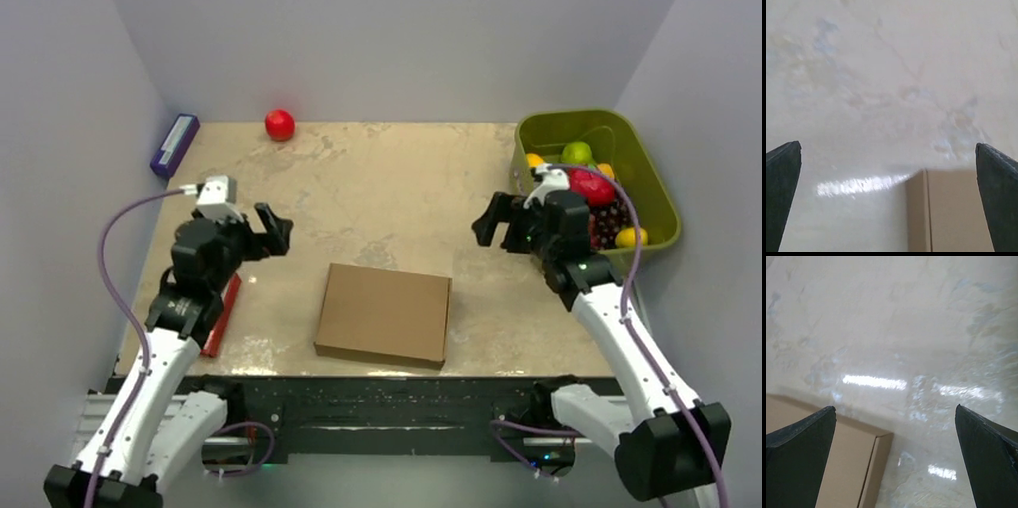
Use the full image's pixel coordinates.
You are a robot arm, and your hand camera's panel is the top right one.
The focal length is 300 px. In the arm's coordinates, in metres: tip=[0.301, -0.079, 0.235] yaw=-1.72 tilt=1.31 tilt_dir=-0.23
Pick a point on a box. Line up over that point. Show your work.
Box: pixel (958, 227)
Going straight down, the gripper lands at: (838, 204)
Offset right in the image ~ 0.119 m
Offset up in the image ~ -0.027 m
Image right, in the arm's axes = (cos(yaw), sin(yaw)) = (cos(-1.72), sin(-1.72)) = (-0.149, -0.989)
Image up, in the arm's axes = (-sin(yaw), cos(yaw)) = (0.989, -0.149)
Move = offset right * image right + offset up * image up = 0.119 * (-0.149, -0.989) + (-0.027) * (0.989, -0.149) = (-0.044, -0.114) m
New position = tip + move = (0.301, -0.079) + (-0.044, -0.114) = (0.257, -0.193) m
Length of the move = sqrt((-0.044)**2 + (-0.114)**2) = 0.122 m
Already lined up (within 0.02 m)? 0.122 >= 0.02, so no
